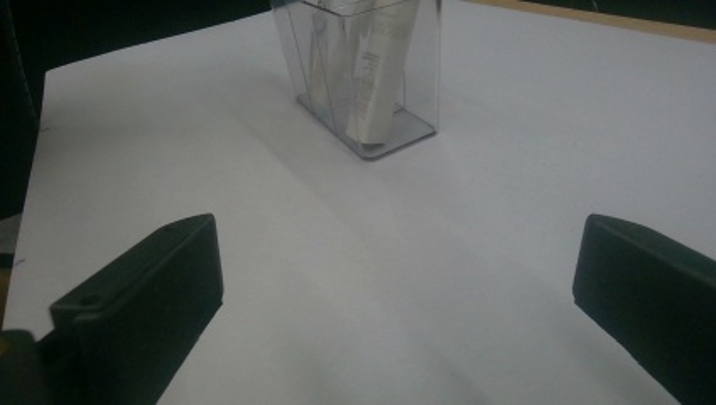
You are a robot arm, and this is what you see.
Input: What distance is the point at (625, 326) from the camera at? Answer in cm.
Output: 7.7
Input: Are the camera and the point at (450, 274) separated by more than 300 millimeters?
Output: no
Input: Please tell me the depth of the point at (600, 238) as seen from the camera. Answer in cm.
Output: 8.0
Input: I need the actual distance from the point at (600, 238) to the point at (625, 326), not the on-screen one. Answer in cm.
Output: 1.9
